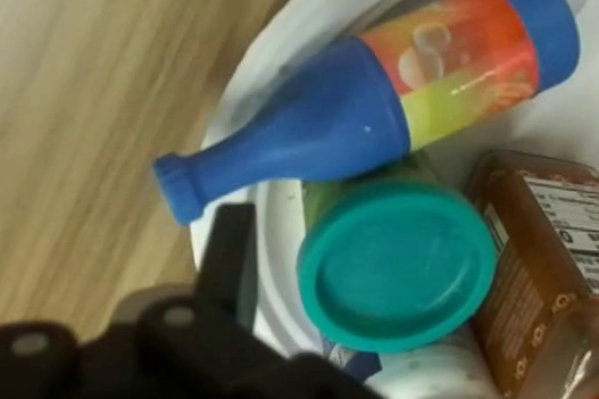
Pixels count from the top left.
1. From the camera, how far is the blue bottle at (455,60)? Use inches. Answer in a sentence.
The blue bottle at (455,60) sits 7.9 inches from the camera.
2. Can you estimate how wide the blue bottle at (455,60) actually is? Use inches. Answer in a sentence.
The estimated width of the blue bottle at (455,60) is 1.3 inches.
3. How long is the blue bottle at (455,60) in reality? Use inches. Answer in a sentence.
Measured along its longest side, the blue bottle at (455,60) is about 4.3 inches.
